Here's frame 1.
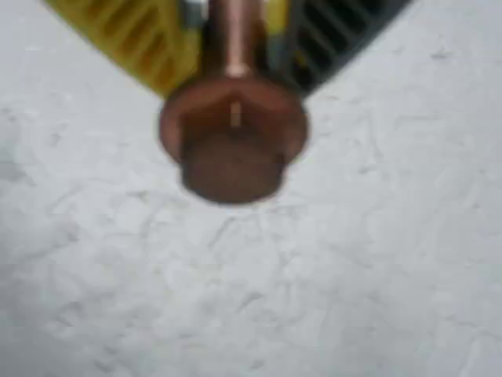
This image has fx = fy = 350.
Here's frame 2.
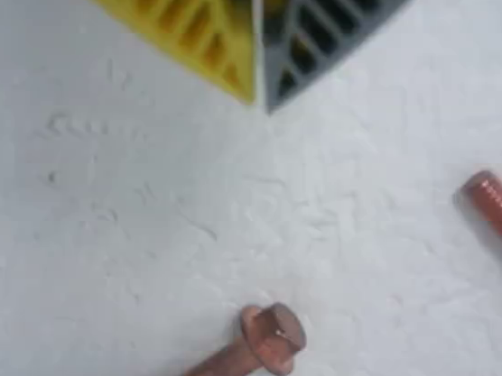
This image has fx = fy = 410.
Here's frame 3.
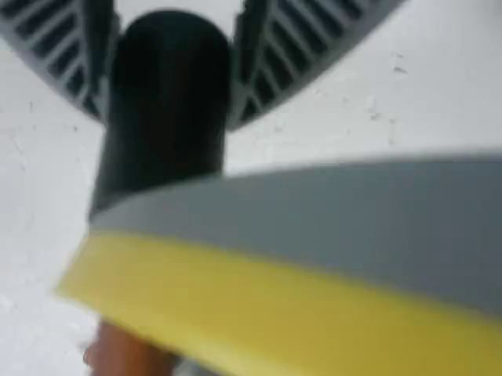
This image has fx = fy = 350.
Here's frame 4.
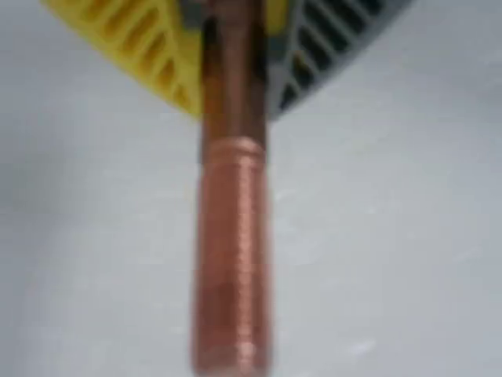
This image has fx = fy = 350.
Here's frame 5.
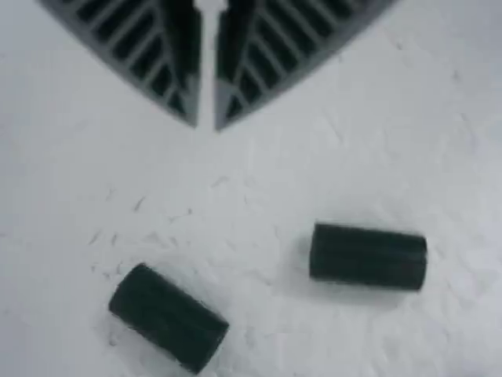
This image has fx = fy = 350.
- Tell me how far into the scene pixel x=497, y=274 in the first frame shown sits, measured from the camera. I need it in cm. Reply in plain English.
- I'd say 22.8 centimetres.
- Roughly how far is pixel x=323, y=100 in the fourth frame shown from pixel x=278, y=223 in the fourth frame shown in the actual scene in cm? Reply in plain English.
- Around 7.4 centimetres.
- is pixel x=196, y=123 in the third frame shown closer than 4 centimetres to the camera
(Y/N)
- N
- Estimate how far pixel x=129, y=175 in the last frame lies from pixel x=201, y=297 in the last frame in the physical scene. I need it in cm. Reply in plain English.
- Approximately 9.4 centimetres.
